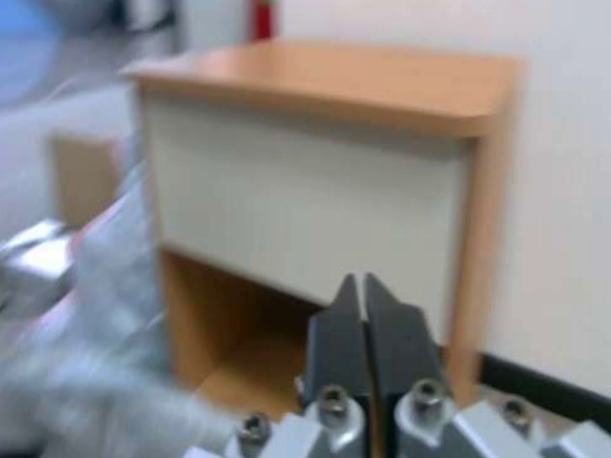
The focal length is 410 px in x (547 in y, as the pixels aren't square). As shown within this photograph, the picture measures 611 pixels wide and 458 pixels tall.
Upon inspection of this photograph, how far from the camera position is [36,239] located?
1.088 m

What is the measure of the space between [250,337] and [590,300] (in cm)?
56.7

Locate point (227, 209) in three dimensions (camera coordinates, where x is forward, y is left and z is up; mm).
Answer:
(471, 87, 16)

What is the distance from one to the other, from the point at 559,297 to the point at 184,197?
58.5 cm

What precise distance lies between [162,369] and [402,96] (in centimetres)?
49.0

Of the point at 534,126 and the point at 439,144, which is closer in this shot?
the point at 439,144

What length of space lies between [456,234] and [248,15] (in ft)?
2.885

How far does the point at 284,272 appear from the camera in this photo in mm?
454

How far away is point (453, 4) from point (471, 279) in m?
0.391

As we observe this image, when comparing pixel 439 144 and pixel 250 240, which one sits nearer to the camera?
pixel 439 144

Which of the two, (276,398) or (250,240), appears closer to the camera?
(250,240)

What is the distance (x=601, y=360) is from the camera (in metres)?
0.629

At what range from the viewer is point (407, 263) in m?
0.370

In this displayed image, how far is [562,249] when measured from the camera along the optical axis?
61.4 cm

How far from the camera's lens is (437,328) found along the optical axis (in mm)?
371

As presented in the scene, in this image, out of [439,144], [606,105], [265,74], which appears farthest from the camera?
[606,105]

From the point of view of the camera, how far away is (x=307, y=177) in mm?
400

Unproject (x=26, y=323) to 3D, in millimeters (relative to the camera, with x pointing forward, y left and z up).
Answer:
(889, 587, -151)

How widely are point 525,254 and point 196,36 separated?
913 mm

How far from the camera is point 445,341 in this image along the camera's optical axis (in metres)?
0.367

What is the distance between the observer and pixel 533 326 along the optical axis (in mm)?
670

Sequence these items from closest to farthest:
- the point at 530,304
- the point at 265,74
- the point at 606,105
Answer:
the point at 265,74 < the point at 606,105 < the point at 530,304

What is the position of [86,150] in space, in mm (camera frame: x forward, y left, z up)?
(1090, 556, 151)
